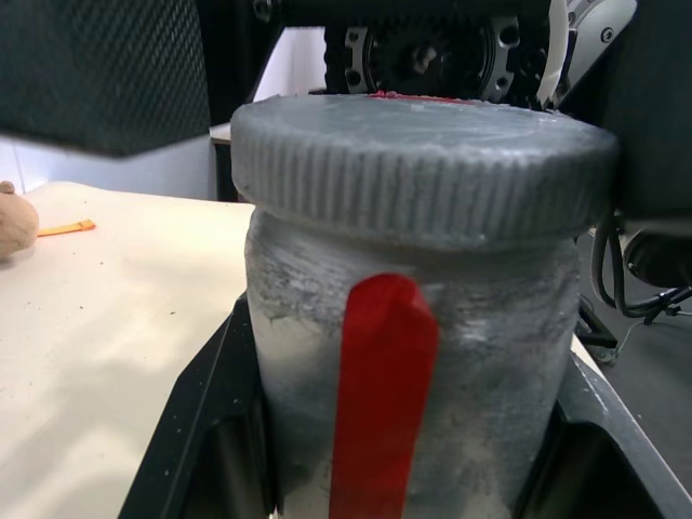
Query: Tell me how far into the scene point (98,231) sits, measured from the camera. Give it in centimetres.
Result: 55.2 cm
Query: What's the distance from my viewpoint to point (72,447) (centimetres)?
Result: 25.4 cm
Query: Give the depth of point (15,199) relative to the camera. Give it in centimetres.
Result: 43.3 cm
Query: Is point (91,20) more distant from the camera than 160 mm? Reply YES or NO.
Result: NO
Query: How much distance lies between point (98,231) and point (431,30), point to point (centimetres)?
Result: 56.2 cm
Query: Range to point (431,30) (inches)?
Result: 4.3 in
